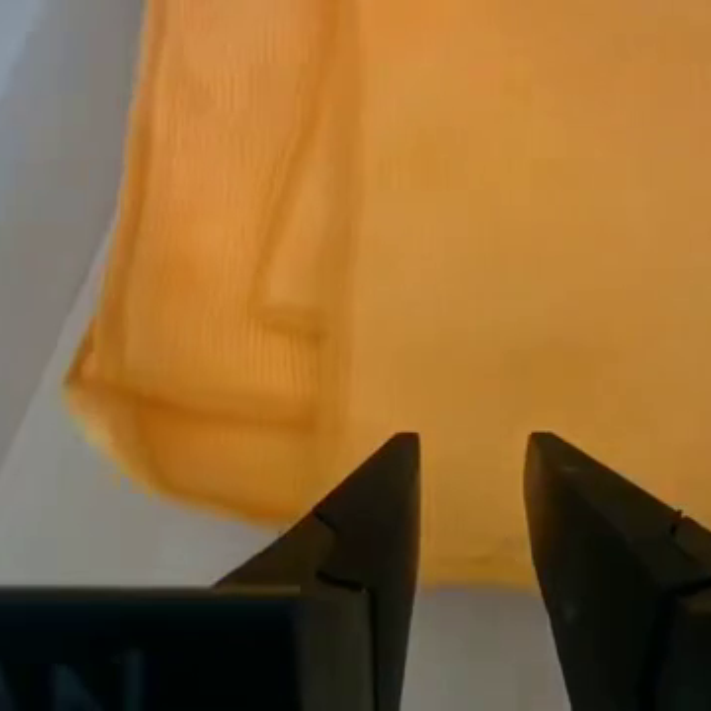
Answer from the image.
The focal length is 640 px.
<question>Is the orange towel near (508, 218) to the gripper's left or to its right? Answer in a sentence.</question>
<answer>To reach the orange towel, the hand has to go right.</answer>
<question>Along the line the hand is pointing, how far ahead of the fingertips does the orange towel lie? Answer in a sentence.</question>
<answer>Projected onto the approach axis, the distance from the fingertips to the orange towel comes to 44 mm.</answer>
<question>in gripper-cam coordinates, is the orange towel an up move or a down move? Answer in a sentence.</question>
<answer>As shown by the wrist cam, the gripper reaches the orange towel in aim by moving up.</answer>
